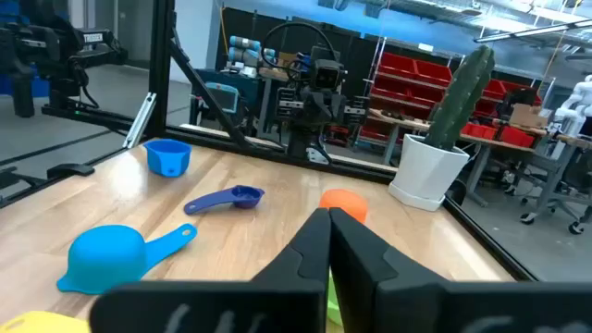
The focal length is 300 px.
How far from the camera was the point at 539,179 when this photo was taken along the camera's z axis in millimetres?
3004

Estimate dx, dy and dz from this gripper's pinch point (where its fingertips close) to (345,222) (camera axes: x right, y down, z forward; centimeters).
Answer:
(0.4, -0.2, -1.9)

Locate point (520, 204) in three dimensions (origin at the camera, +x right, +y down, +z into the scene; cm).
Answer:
(248.2, 39.8, 328.5)

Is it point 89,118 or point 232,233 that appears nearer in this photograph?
point 232,233

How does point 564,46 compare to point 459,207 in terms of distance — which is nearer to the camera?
point 459,207

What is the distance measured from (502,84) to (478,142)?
125.1 centimetres

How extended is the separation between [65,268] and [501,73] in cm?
538.2

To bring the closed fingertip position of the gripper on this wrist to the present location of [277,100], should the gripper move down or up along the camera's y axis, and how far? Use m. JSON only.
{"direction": "up", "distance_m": 0.148}

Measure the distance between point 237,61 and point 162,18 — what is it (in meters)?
2.068

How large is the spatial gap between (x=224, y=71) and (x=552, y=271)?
2899mm

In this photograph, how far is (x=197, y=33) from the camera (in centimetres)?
414.0

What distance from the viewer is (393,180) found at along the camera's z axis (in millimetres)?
683

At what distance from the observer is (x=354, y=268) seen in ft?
0.233

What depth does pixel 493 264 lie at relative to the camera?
0.477 m

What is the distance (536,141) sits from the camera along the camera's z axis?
2.812 meters

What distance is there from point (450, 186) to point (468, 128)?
8.212ft

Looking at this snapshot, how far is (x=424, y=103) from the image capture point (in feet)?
12.002

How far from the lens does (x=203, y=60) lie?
4.199m

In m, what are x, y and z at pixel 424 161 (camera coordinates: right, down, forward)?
(0.258, -0.015, 0.602)

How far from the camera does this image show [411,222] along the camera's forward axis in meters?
0.564

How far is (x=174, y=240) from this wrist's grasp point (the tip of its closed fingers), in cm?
30.3

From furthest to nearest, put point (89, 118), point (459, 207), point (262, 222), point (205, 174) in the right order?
point (89, 118), point (459, 207), point (205, 174), point (262, 222)

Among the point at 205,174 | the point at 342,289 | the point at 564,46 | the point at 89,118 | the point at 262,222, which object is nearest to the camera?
the point at 342,289

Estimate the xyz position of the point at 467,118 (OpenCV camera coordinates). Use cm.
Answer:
(34.4, -10.1, 59.8)

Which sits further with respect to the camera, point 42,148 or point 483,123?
point 483,123

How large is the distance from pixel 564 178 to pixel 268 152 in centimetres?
331.0

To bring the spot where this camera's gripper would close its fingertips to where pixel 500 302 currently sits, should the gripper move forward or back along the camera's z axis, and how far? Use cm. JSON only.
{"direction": "back", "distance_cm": 7.4}
